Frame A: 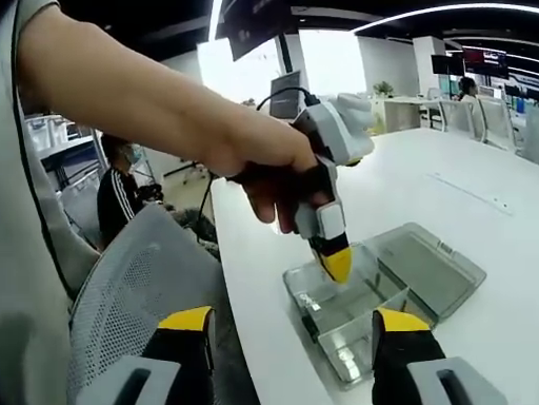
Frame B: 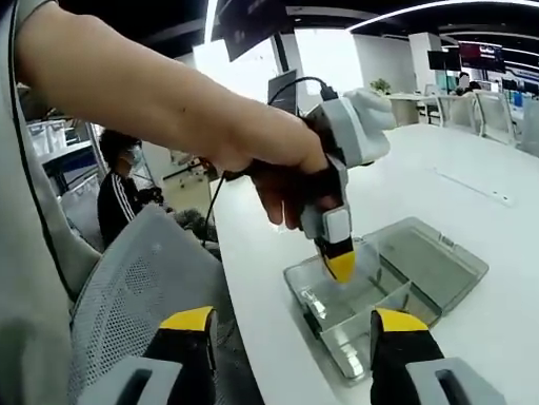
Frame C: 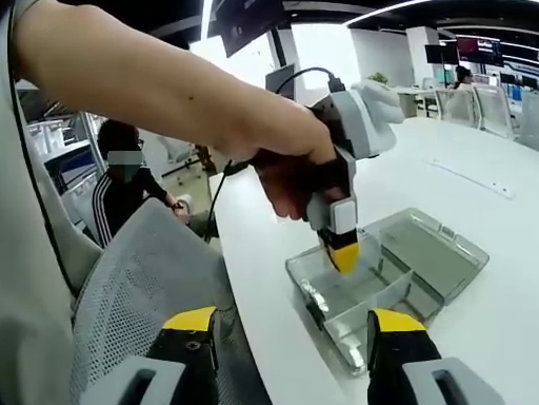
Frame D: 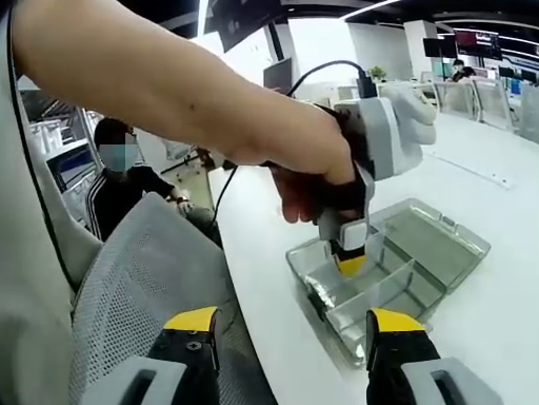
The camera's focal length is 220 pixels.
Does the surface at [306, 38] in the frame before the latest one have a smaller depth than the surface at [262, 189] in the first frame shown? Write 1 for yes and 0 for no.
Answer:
0
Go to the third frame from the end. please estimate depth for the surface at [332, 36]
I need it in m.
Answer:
around 3.567 meters
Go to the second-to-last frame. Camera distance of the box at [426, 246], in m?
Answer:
around 0.251 meters
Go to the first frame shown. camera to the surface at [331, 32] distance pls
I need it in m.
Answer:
around 3.742 meters
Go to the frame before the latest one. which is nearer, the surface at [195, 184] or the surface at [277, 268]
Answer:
the surface at [277, 268]
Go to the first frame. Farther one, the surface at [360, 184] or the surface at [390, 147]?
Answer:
the surface at [390, 147]
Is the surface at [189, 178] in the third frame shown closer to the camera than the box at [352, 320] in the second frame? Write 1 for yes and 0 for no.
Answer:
0
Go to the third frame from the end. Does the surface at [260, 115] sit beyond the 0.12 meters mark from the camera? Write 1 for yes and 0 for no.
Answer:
1
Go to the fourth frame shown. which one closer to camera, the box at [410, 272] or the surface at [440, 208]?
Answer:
the box at [410, 272]
